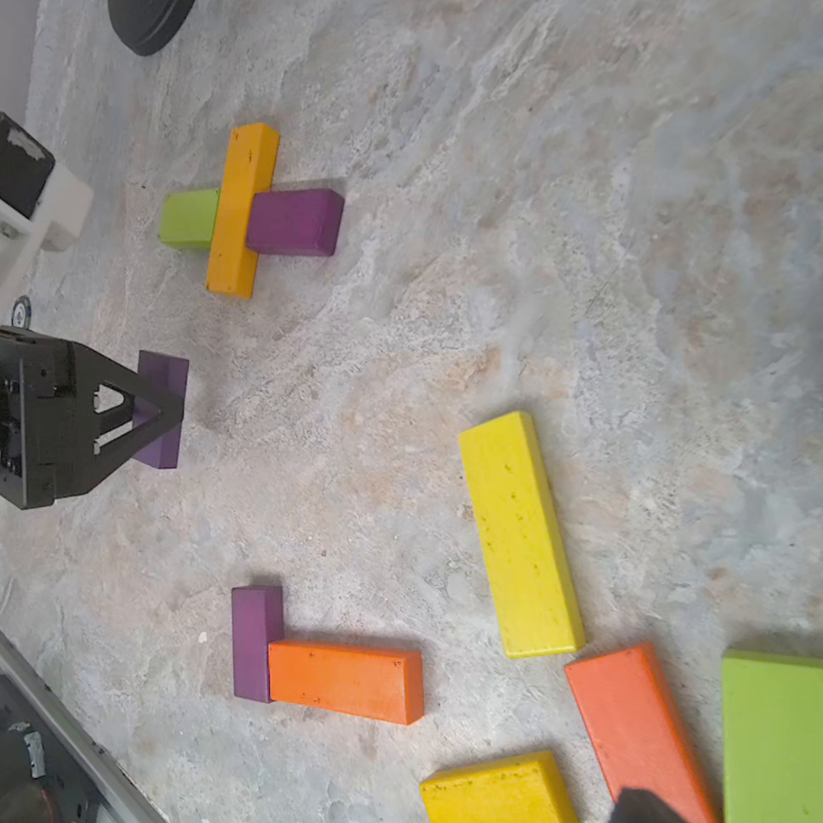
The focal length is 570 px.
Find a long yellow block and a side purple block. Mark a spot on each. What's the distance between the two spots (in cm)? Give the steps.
Long yellow block: pixel (532, 588), depth ≈ 22.8 cm
Side purple block: pixel (260, 602), depth ≈ 32.8 cm
Gap across the image ≈ 12.3 cm
Depth gap = 32.8 - 22.8 = 10.0 cm
Total distance = √(gap across the image² + depth gap²) = √(12.3² + 10.0²) = 15.9 cm
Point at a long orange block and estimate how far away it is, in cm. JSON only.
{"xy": [356, 680], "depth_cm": 28.2}
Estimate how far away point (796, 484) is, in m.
0.188
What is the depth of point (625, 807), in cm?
8.9
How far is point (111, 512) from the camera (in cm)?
46.1
